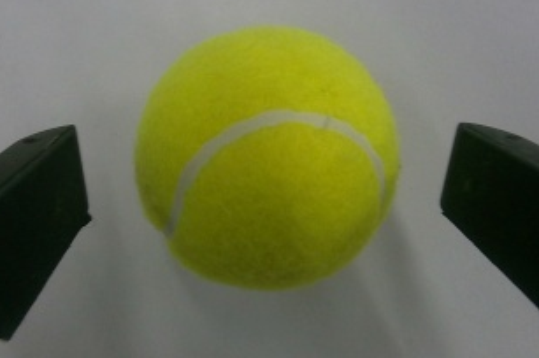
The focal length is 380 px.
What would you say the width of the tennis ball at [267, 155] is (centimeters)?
6.0 centimetres
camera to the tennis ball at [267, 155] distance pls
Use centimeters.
7.1 centimetres
